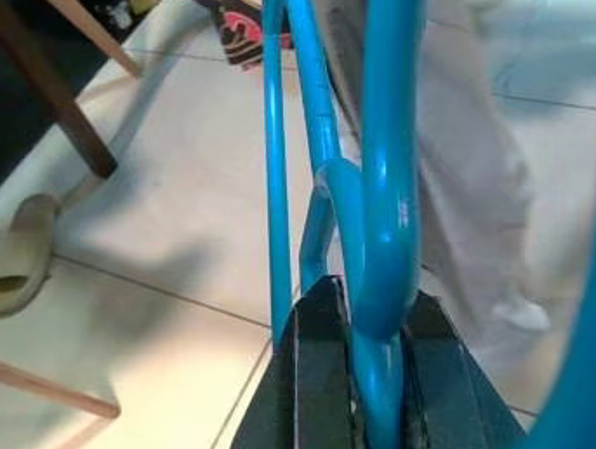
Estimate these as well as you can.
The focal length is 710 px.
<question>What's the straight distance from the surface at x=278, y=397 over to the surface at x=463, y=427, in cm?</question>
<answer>2.0 cm</answer>
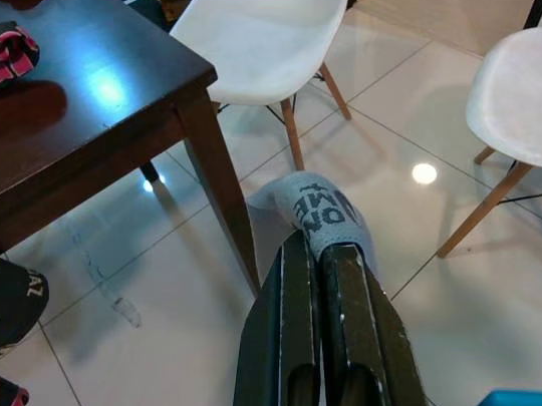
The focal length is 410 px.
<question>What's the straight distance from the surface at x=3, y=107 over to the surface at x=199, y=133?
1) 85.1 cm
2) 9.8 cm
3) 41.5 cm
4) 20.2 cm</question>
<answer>4)</answer>
